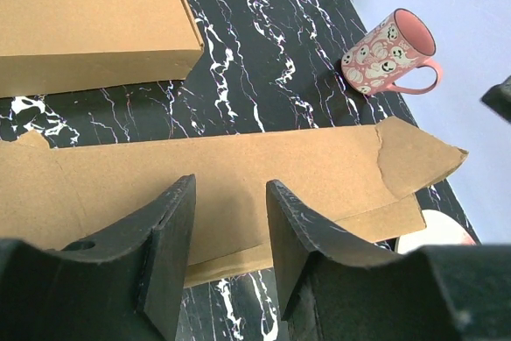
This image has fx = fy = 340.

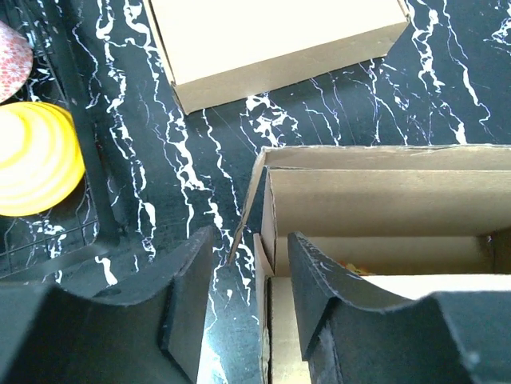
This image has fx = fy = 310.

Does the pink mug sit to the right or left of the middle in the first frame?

right

